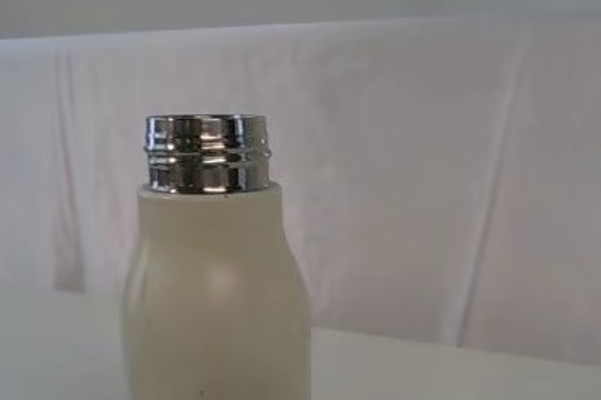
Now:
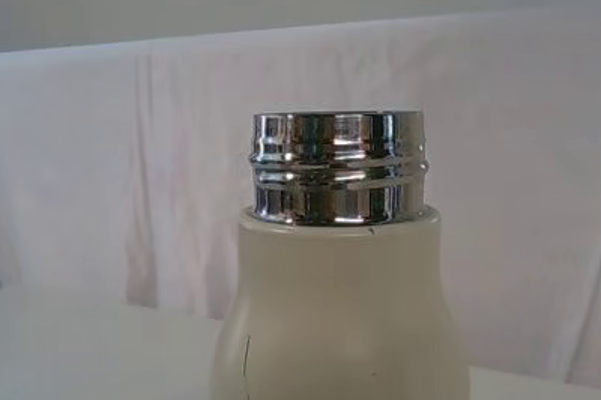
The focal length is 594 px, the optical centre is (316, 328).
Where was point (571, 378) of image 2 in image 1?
[461, 342]
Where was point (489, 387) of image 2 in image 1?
[386, 351]
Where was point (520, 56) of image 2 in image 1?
[405, 59]
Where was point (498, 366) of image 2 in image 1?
[398, 335]
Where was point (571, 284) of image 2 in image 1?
[456, 260]
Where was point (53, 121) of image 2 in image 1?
out of view
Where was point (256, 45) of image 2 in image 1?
[171, 45]
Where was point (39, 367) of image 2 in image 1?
out of view
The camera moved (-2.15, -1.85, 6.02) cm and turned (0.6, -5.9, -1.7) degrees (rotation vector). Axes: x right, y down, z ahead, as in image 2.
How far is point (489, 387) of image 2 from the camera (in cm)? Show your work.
In image 1: (386, 351)
Lens distortion: small
Corrected for the turn = (386, 351) rotated by (-0.6, 5.9, 1.7) degrees = (448, 361)
Shift in x = 448 − 489 = -41 px
Pixels from centre = 448 − 316 = 132 px
Depth = (focal length × move right − pixels from centre × move ahead) ÷ shift = (594 × (-2.15) − 132 × 6.02) ÷ (-41) = (-1277.1 − 794.64) ÷ (-41) = -2071.74 ÷ (-41) = 50.5 cm
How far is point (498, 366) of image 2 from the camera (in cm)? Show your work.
In image 1: (398, 335)
Lens distortion: small
Corrected for the turn = (398, 335) rotated by (-0.6, 5.9, 1.7) degrees = (461, 345)
Shift in x = 461 − 498 = -37 px
Pixels from centre = 461 − 316 = 145 px
Depth = (focal length × move right − pixels from centre × move ahead) ÷ shift = (594 × (-2.15) − 145 × 6.02) ÷ (-37) = (-1277.1 − 872.9) ÷ (-37) = -2150 ÷ (-37) = 58.1 cm
